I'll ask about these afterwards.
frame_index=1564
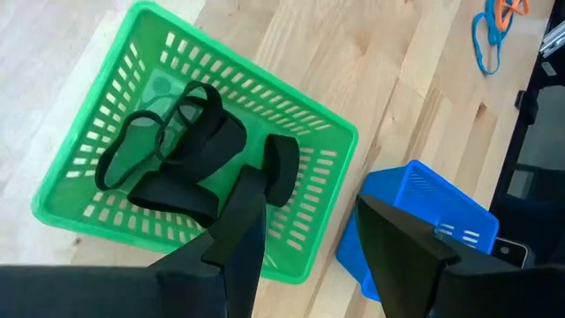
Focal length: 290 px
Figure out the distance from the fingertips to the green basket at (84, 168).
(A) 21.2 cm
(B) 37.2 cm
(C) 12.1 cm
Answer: C
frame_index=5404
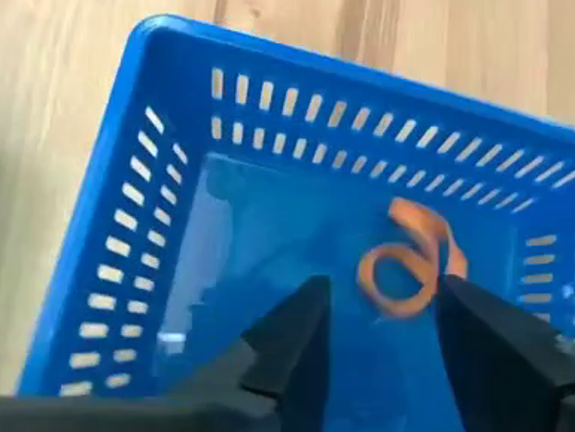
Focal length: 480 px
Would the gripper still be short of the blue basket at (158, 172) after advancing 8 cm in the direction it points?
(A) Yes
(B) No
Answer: B
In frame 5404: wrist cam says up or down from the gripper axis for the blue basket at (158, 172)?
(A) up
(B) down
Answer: A
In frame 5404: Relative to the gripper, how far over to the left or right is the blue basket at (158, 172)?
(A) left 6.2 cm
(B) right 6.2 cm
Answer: A
